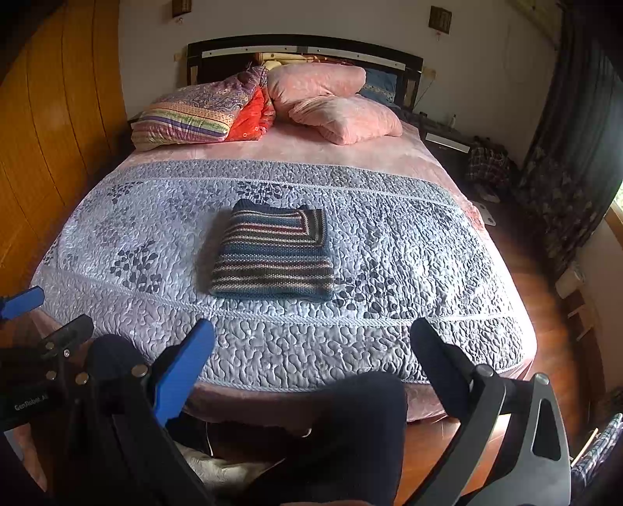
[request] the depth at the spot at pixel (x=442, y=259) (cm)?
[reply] 64.8cm.
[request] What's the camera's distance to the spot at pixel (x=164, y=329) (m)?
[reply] 0.432m.
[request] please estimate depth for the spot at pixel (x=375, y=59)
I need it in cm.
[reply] 137.0cm.
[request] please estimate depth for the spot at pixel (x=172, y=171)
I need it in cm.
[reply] 81.7cm.
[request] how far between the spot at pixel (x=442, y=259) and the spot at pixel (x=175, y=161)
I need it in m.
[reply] 1.100m.
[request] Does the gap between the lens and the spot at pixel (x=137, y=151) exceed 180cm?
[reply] No.
